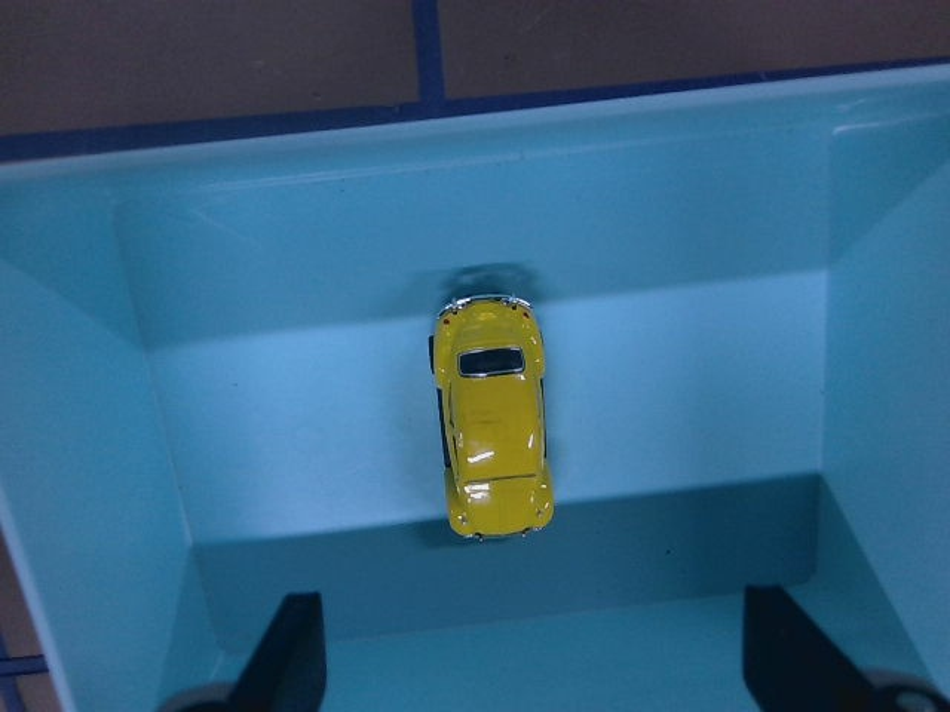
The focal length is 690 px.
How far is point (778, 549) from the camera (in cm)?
33.1
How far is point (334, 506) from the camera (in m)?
0.316
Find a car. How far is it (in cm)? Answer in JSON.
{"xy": [486, 347], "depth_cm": 26.8}
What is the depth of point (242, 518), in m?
0.316
